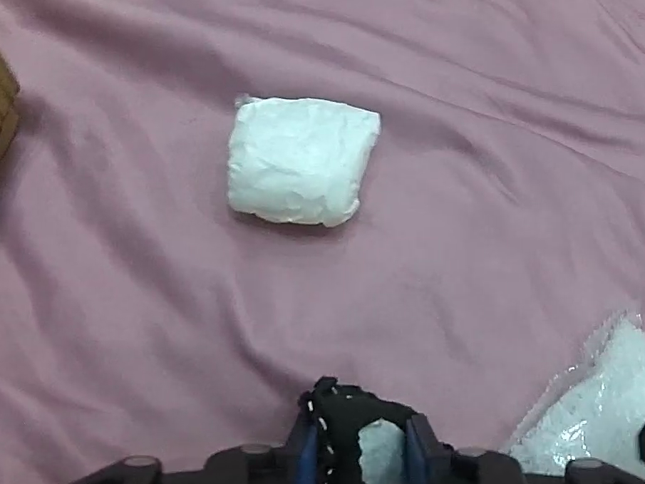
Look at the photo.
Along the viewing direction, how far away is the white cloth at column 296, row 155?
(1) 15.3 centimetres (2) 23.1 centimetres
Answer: (1) 15.3 centimetres
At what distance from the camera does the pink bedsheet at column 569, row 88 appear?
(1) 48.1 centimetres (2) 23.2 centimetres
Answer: (2) 23.2 centimetres
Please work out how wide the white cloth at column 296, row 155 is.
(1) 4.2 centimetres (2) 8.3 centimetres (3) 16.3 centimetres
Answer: (1) 4.2 centimetres
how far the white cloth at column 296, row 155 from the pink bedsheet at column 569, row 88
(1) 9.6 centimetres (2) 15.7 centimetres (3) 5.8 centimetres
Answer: (2) 15.7 centimetres
